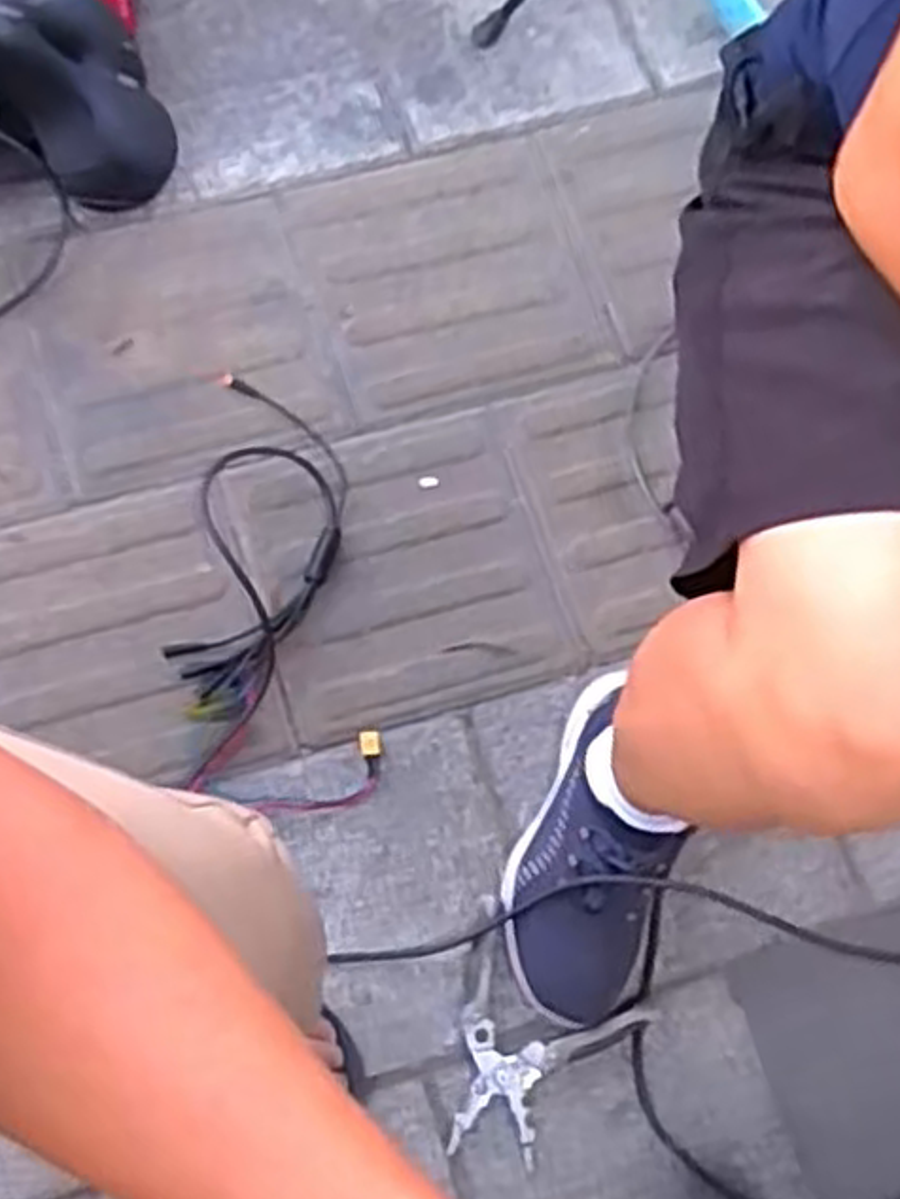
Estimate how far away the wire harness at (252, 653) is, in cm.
101.4
